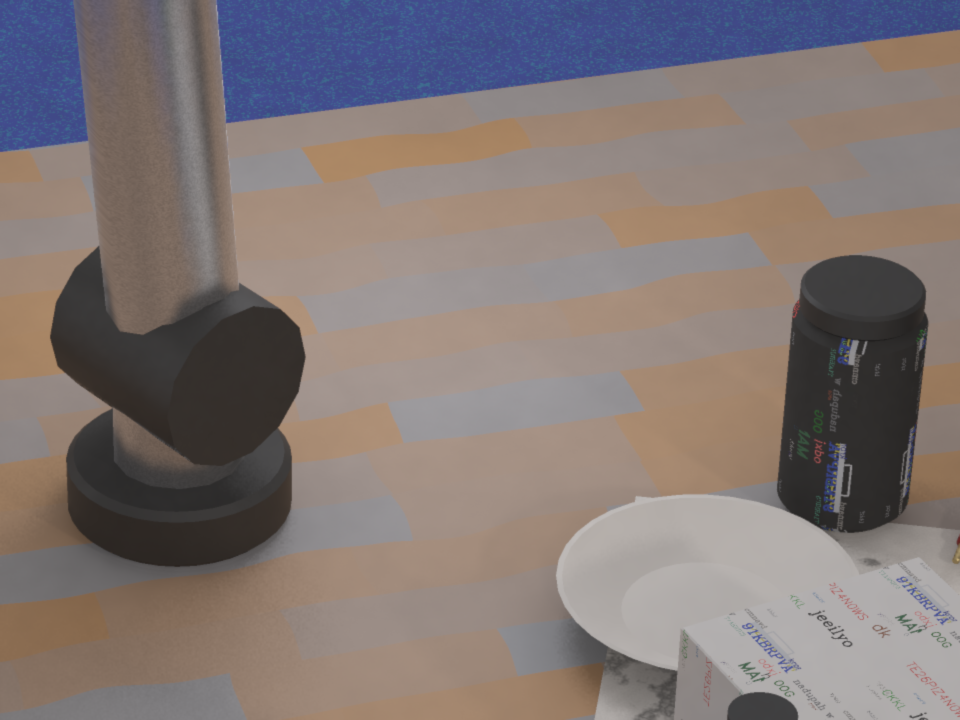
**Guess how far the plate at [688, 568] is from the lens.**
194 cm

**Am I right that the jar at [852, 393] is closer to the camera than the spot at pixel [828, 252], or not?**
yes

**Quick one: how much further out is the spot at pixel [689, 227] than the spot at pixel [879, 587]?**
46 cm

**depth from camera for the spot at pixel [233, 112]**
398 cm

